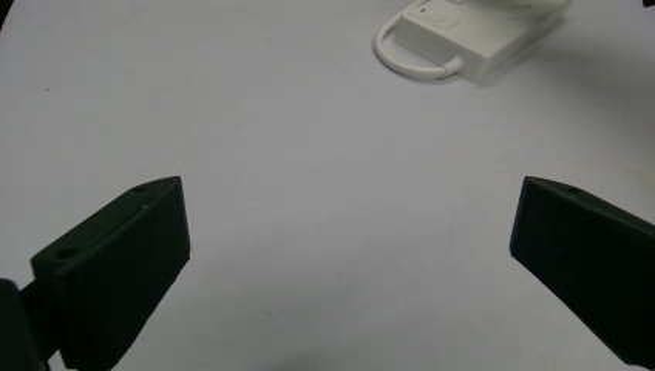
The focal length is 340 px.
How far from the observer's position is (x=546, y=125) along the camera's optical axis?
0.811 feet

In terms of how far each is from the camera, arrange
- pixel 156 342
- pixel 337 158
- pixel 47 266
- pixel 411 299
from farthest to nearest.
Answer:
1. pixel 337 158
2. pixel 411 299
3. pixel 156 342
4. pixel 47 266

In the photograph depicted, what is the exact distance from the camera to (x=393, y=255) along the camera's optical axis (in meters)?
0.17

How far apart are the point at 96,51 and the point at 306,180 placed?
19.5 centimetres

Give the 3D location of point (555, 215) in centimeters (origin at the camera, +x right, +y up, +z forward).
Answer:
(5.6, -0.7, 8.3)

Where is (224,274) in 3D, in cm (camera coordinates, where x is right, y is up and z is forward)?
(-4.7, -4.0, 15.2)

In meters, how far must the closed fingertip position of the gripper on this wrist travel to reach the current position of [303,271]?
0.06

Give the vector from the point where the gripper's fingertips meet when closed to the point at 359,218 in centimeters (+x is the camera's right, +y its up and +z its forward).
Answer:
(0.7, -1.6, 6.7)

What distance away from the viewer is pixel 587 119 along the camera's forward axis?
25.8cm

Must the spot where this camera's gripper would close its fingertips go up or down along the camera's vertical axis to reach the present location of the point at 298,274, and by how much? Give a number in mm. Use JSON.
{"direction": "down", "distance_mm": 39}

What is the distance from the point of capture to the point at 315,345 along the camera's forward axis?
13.7 cm

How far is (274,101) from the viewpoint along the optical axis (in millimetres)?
232

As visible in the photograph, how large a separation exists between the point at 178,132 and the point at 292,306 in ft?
0.42

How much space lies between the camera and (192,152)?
0.640 ft

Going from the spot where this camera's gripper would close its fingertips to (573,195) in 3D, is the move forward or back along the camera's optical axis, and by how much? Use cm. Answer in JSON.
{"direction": "back", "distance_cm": 3.2}

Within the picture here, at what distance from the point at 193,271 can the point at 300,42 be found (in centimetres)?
21.4

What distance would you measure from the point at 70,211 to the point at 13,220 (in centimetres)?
2.3

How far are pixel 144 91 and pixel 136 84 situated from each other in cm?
1.0

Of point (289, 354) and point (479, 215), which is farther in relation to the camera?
point (479, 215)

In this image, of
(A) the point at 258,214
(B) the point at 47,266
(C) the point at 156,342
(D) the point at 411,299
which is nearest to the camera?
(B) the point at 47,266

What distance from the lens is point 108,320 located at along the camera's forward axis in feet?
0.20

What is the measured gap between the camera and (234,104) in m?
0.23

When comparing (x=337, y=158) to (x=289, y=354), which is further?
(x=337, y=158)

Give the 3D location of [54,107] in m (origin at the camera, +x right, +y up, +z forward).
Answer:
(-0.169, 0.049, 0.206)

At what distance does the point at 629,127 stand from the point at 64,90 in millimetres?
406

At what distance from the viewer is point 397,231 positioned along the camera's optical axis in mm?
176
